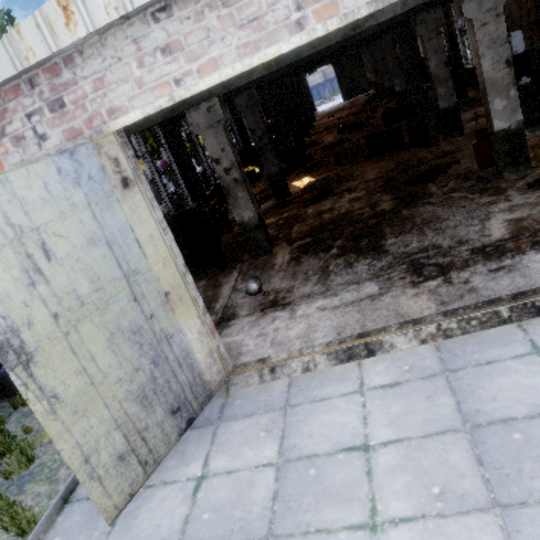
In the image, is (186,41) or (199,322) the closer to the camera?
(186,41)

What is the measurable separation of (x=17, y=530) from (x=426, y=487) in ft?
15.9

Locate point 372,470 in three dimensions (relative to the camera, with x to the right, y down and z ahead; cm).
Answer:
(101, 202, 484)

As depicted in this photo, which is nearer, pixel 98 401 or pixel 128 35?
pixel 98 401

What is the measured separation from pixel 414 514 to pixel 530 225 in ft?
19.8

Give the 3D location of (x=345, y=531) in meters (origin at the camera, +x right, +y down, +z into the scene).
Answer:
(0.67, 2.35, 4.29)

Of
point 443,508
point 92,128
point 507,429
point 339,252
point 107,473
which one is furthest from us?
point 339,252

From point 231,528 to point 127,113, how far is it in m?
4.98

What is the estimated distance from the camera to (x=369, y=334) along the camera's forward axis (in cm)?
710

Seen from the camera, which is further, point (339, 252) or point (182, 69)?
point (339, 252)

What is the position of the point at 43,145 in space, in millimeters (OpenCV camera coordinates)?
(-3036, -1641, 6423)

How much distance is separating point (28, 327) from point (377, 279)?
231 inches

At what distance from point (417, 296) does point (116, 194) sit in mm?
4665

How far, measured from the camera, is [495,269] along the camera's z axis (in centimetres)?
758

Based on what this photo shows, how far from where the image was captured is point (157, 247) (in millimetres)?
6514

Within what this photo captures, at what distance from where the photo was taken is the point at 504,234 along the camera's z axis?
8601 millimetres

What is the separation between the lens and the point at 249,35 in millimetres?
5703

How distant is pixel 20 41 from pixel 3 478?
614cm

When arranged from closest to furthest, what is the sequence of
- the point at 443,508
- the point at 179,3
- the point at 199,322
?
the point at 443,508 → the point at 179,3 → the point at 199,322

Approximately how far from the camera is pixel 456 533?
3.94m

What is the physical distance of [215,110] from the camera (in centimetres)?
1134

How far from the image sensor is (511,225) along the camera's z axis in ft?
29.0

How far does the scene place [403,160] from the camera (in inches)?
651
